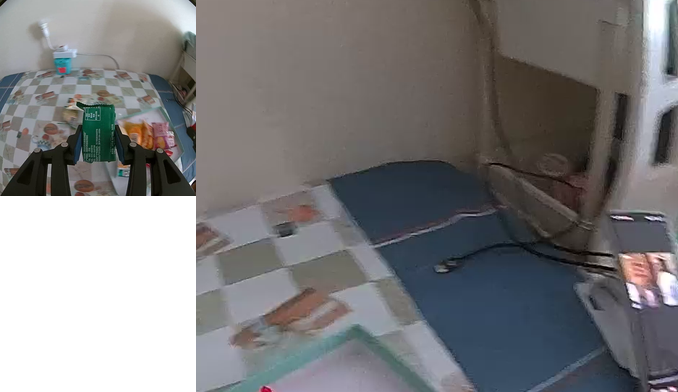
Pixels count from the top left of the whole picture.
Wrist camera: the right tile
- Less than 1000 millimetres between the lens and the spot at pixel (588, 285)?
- Yes
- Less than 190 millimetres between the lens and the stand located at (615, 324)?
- No
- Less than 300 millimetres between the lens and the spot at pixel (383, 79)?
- No
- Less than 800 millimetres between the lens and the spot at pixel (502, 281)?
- Yes
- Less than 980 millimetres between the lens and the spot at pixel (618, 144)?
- Yes
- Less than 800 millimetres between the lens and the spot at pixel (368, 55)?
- Yes
